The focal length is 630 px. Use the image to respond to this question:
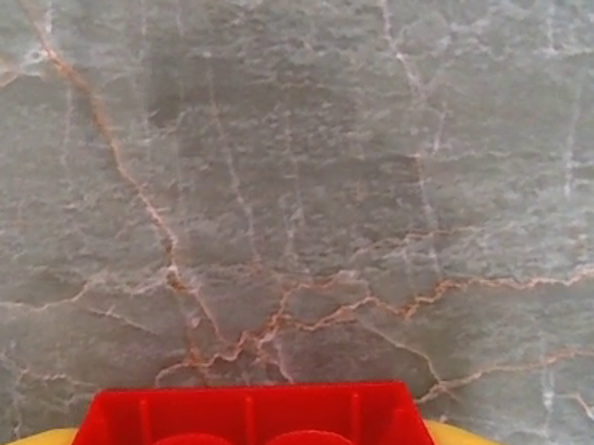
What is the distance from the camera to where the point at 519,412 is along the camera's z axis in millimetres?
102

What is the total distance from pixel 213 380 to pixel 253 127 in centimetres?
3.9

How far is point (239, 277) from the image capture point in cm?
9.4

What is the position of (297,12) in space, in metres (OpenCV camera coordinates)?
(0.000, -0.029, 0.087)

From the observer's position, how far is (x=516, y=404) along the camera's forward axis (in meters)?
0.101

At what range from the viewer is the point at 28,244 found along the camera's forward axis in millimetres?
90

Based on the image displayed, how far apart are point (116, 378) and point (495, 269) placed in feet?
0.197

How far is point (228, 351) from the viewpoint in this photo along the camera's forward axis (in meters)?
0.096

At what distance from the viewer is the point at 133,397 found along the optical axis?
0.084m

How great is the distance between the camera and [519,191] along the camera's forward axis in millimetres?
95

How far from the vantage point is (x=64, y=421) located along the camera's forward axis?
0.315 ft

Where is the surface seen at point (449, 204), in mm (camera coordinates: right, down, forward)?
(22, -3, 94)

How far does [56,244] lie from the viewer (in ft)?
0.297

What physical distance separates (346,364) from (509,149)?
40 mm

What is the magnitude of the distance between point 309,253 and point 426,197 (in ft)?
0.062

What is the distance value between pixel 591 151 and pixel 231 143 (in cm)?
5.2

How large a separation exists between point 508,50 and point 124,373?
0.073m

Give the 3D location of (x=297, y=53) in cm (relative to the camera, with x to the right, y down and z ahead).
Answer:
(0.0, -2.3, 8.8)
